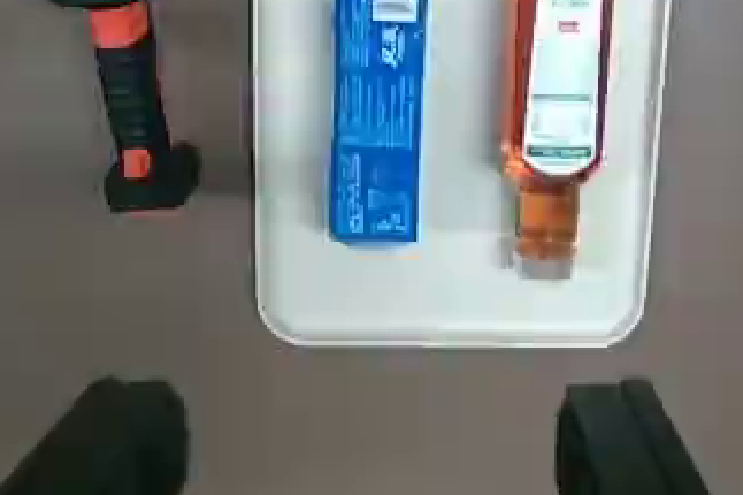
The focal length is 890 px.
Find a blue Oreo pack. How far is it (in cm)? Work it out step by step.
Location: (380, 14)
Opposite edges: (334, 94), (421, 96)
Apparent span = √((421 - 334)² + (96 - 94)²) = 87 px
Physical span ≈ 5.1 cm
Distance from the camera = focal length · physical span / apparent span = 890 · 5.1 / 87 = 52.2 cm
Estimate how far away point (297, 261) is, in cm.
60.4
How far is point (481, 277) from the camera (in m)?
0.611
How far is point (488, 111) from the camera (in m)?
0.586
